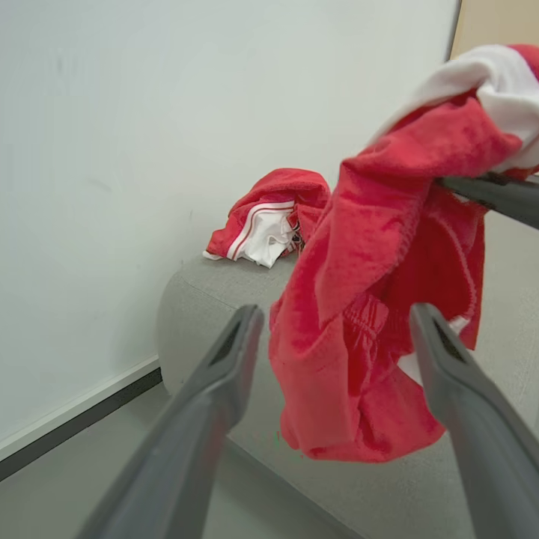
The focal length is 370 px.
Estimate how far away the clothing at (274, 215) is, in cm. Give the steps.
Real size ≈ 16.0 cm
Endpoints: (244, 257), (308, 170)
Size in pixels = √((308 - 244)² + (257 - 170)²) = 108 px
Depth = focal length · real size / size in pixels = 370 · 16.0 / 108 = 54.8 cm
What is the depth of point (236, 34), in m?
0.665
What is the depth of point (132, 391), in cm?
74.4
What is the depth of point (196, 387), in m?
0.079
